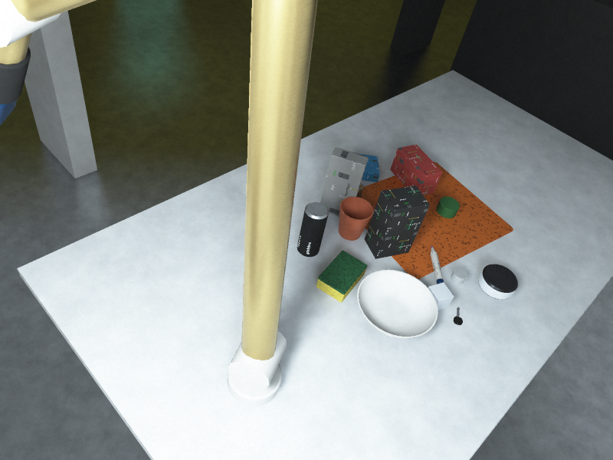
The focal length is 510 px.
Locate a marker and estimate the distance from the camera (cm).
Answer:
[436, 266], 120.3 cm

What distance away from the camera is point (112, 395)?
893 millimetres

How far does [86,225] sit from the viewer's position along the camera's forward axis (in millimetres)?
1992

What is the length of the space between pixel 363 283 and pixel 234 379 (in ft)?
1.163

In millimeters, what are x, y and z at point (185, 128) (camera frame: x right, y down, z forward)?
(-599, -504, 2515)

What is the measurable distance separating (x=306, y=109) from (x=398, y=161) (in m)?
1.487

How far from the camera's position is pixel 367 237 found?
4.044 ft

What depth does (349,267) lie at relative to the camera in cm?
113.4

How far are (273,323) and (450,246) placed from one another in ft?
2.162

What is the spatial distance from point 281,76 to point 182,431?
2.149 ft

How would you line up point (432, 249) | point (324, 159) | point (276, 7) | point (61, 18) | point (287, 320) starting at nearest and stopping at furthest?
1. point (276, 7)
2. point (287, 320)
3. point (432, 249)
4. point (324, 159)
5. point (61, 18)

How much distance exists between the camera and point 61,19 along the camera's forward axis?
67.52 inches

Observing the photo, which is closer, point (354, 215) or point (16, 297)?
point (354, 215)

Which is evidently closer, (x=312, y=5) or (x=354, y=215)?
(x=312, y=5)

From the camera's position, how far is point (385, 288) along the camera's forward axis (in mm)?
1140

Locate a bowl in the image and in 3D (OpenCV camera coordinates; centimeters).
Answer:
(397,303), at (20.1, 16.4, 112.4)

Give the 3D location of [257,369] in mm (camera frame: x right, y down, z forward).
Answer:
(-79, 227, 828)

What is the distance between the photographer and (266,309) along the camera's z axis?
73.7 cm

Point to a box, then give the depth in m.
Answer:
(415,169), 1.354 m

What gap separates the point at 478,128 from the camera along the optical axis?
1.692 metres
